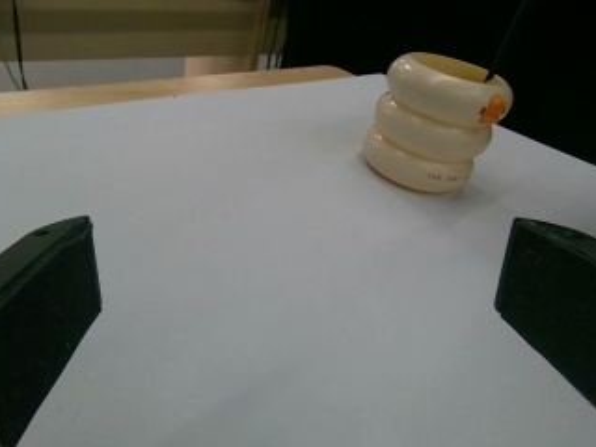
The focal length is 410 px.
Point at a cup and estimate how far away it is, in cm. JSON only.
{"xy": [440, 107], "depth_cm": 31.4}
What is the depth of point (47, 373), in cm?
7.2
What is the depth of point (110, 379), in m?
0.175
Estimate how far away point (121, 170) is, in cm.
30.3
